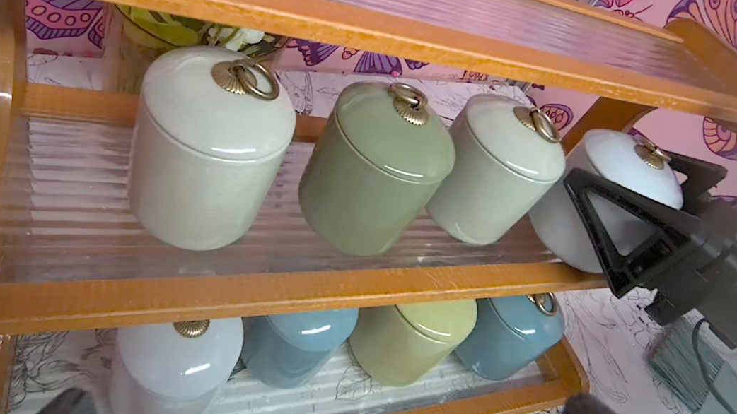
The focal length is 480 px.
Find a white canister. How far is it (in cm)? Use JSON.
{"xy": [506, 141], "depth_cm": 29.6}
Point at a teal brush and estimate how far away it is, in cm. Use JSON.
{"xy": [671, 353], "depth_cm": 55.7}
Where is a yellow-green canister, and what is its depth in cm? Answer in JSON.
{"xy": [402, 338], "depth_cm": 35.9}
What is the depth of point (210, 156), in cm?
20.5
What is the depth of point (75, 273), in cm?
22.8
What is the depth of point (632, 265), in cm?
31.2
